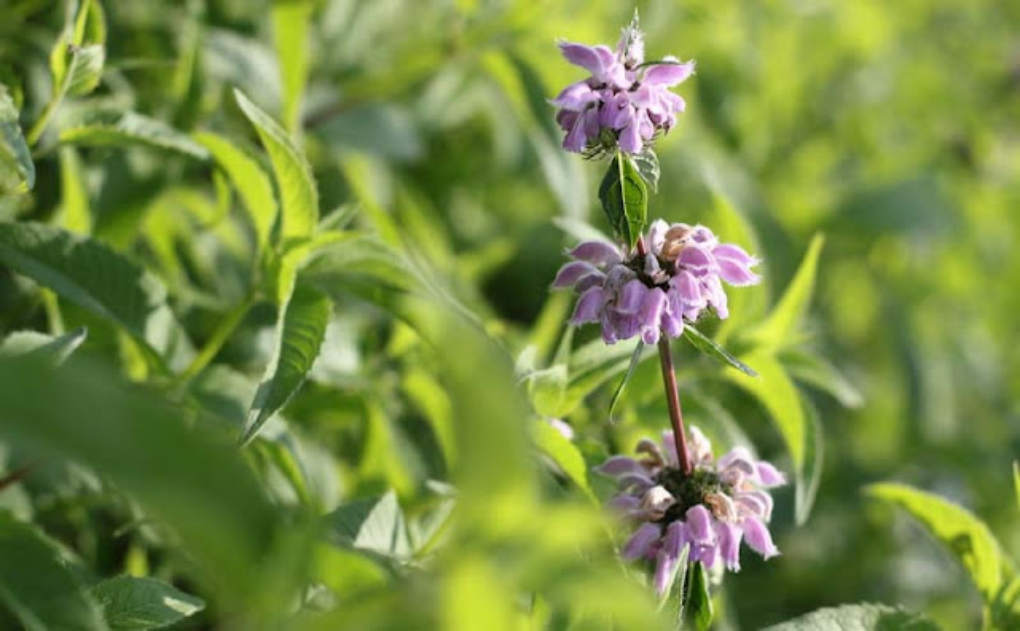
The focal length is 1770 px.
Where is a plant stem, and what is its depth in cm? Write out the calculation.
Position in the image: (674, 405)
Opposite edges: (662, 337), (687, 474)
Size in pixels = √((687 - 662)² + (474 - 337)²) = 139 px
Physical size ≈ 3.0 cm
Depth = focal length × physical size / size in pixels = 1770 × 3.0 / 139 = 38.2 cm
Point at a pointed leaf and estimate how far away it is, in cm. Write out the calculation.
Position in the image: (290, 354)
Opposite edges: (244, 443), (319, 292)
Size in pixels = √((319 - 244)² + (443 - 292)²) = 169 px
Physical size ≈ 3.8 cm
Depth = focal length × physical size / size in pixels = 1770 × 3.8 / 169 = 39.8 cm
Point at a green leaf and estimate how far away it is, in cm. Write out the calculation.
Position in the image: (788, 424)
Opposite edges: (757, 351), (810, 510)
Size in pixels = √((810 - 757)² + (510 - 351)²) = 168 px
Physical size ≈ 4.3 cm
Depth = focal length × physical size / size in pixels = 1770 × 4.3 / 168 = 45.3 cm
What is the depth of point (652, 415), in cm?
45.8
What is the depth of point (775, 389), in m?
0.463
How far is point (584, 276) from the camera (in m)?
0.384
